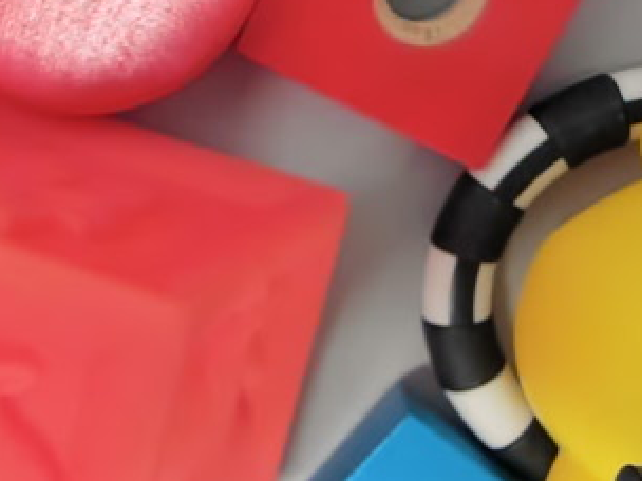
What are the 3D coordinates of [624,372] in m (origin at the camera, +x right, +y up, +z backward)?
(0.032, -0.014, -0.119)

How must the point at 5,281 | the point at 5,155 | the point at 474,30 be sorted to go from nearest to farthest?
1. the point at 5,281
2. the point at 5,155
3. the point at 474,30

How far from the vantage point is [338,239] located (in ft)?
0.44

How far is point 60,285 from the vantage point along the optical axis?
85mm

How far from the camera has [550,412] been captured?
0.13 meters

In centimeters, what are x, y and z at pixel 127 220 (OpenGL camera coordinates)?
(-1.8, 0.2, -10.0)

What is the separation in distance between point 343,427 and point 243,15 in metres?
0.06

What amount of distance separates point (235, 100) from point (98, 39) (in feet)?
0.08

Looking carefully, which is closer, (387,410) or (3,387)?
(3,387)

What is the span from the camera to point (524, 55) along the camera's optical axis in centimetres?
13.2

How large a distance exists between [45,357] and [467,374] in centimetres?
7.3

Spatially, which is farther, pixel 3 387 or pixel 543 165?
pixel 543 165

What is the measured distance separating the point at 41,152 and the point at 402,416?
62 millimetres

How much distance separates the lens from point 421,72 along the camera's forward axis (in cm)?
13.2

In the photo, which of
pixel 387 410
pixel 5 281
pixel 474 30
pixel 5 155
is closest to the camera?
pixel 5 281

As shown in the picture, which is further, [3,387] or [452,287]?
[452,287]

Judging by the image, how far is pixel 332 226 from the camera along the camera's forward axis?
129 mm

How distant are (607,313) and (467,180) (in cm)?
2.7

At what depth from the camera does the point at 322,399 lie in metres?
0.16

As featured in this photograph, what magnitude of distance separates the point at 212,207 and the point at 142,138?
2.6cm

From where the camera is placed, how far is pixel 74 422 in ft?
0.29

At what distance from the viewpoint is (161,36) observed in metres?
0.12

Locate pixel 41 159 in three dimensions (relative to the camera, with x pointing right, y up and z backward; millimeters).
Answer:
(-30, 9, -112)
